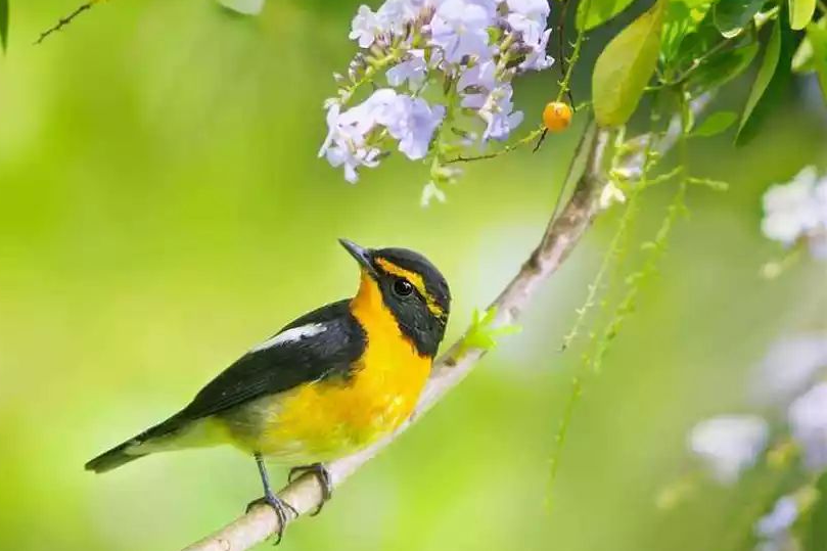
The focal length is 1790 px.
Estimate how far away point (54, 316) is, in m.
0.582
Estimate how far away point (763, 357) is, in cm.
60.9
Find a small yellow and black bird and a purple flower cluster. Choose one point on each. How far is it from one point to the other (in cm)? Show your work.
Small yellow and black bird: at (318, 378), depth ~ 53.2 cm
Purple flower cluster: at (440, 61), depth ~ 49.1 cm
Gap across the image ~ 9.5 cm
Depth gap = 53.2 - 49.1 = 4.1 cm
Total distance = sqrt(gap across the image**2 + depth gap**2) = sqrt(9.5**2 + 4.1**2) = 10.3 cm
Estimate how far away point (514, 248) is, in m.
0.598
